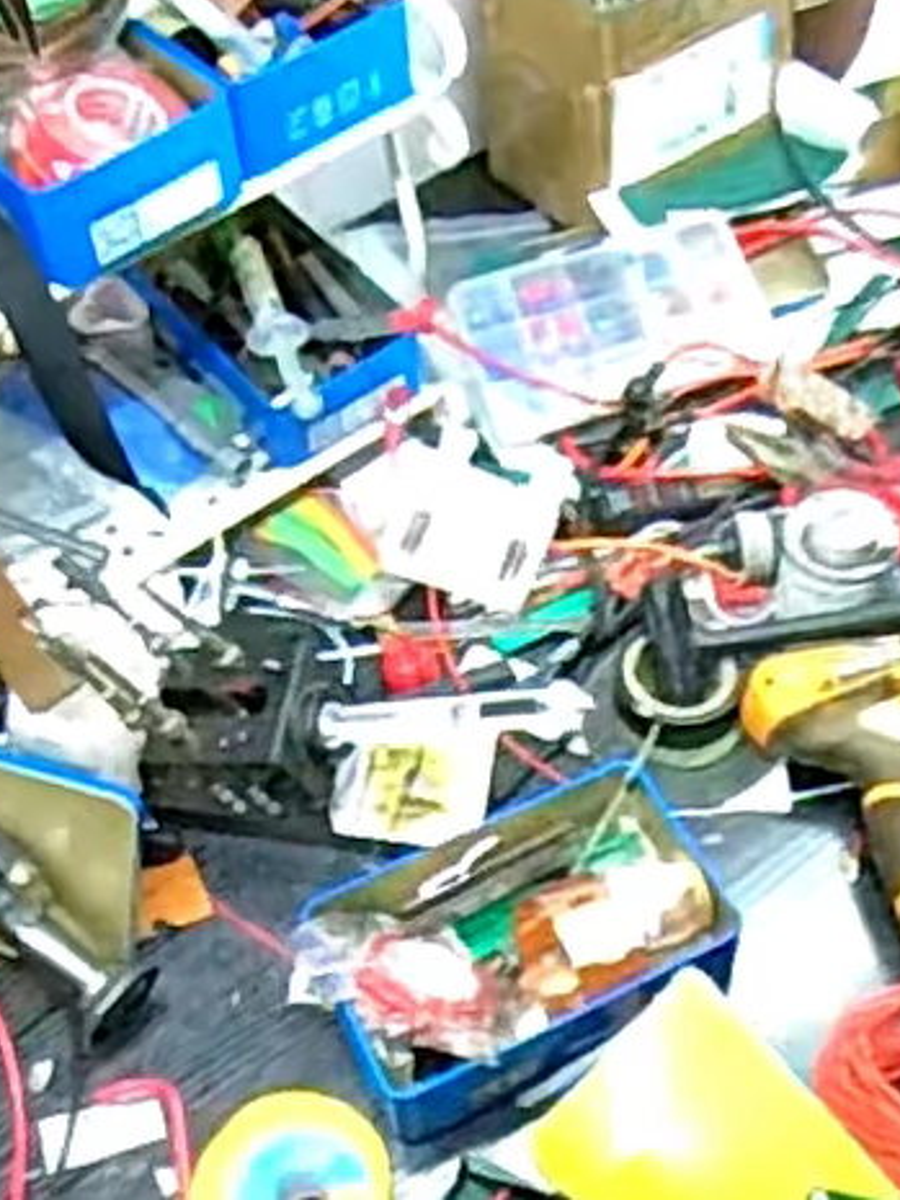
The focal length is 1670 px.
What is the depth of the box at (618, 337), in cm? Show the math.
Opposite edges: (451, 376), (755, 274)
True size ≈ 18.3 cm
Size in pixels = √((755 - 451)² + (376 - 274)²) = 321 px
Depth = focal length · true size / size in pixels = 1670 · 18.3 / 321 = 95.2 cm
